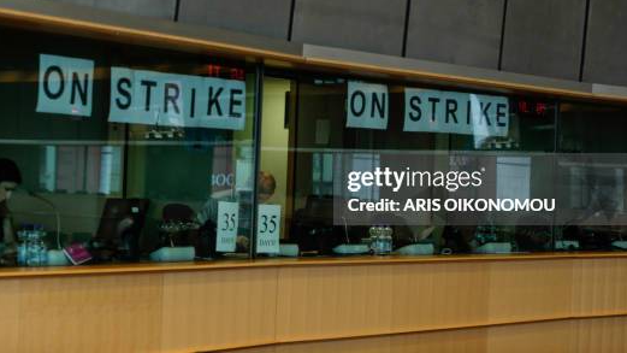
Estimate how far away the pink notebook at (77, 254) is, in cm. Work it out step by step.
Opposite edges: (67, 259), (88, 249)
Actual size ≈ 17.4 cm
Apparent size = √((88 − 67)² + (259 − 249)²) = 23 px
Focal length ≈ 970 px
Distance from the camera = focal length × actual size ÷ apparent size = 970 × 17.4 ÷ 23 = 733.8 cm
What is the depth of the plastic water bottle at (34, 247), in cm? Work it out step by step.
Opposite edges: (34, 225), (33, 266)
Actual size ≈ 29.7 cm
Apparent size = √((34 − 33)² + (266 − 225)²) = 41 px
Distance from the camera = focal length × actual size ÷ apparent size = 970 × 29.7 ÷ 41 = 702.7 cm
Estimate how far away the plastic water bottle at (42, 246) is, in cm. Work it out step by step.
Opposite edges: (41, 226), (41, 266)
Actual size ≈ 29.0 cm
Apparent size = 266 − 226 = 40 px
Distance from the camera = focal length × actual size ÷ apparent size = 970 × 29.0 ÷ 40 = 703.2 cm
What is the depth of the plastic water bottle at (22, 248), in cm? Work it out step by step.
Opposite edges: (21, 226), (22, 266)
Actual size ≈ 28.3 cm
Apparent size = √((22 − 21)² + (266 − 226)²) = 40 px
Distance from the camera = focal length × actual size ÷ apparent size = 970 × 28.3 ÷ 40 = 686.3 cm
